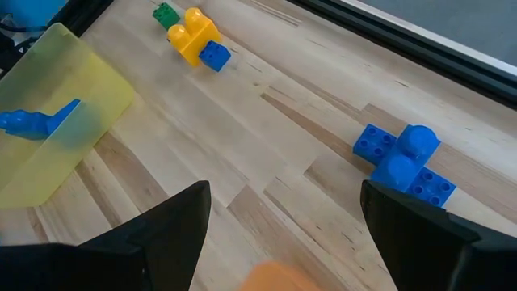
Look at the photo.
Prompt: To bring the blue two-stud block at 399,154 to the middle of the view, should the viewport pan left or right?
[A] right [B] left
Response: [A] right

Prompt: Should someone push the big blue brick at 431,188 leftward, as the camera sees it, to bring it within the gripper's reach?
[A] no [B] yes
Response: [B] yes

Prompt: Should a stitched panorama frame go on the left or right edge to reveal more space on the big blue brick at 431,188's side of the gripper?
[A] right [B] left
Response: [A] right

